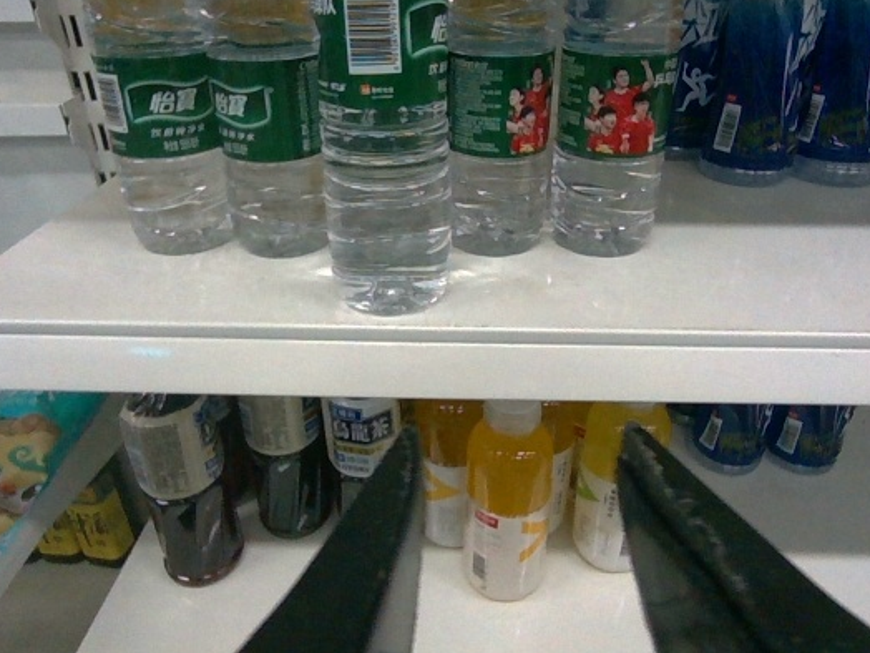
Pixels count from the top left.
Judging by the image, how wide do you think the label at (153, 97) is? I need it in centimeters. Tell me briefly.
Roughly 5.9 centimeters.
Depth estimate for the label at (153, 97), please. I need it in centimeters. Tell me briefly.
Looks like 36.0 centimeters.
